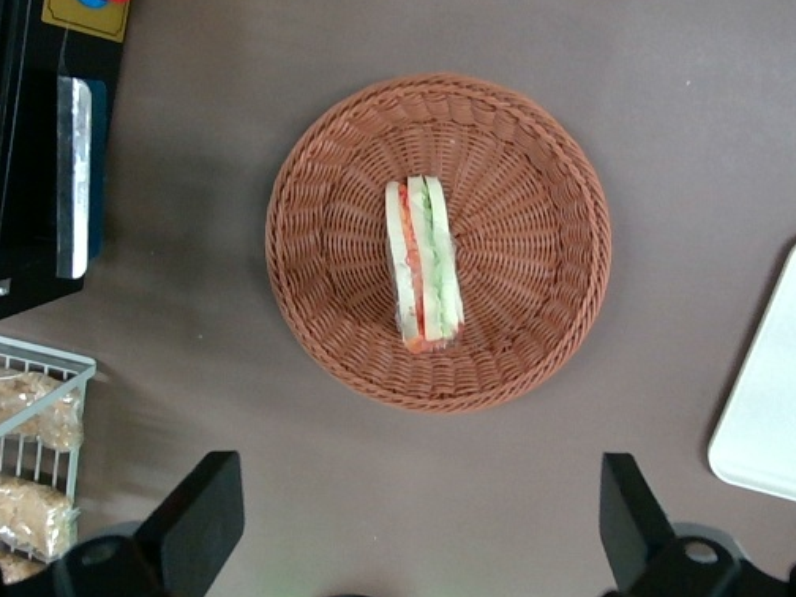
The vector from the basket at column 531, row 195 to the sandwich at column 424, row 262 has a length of 12.3 cm.
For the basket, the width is 29.0 cm.
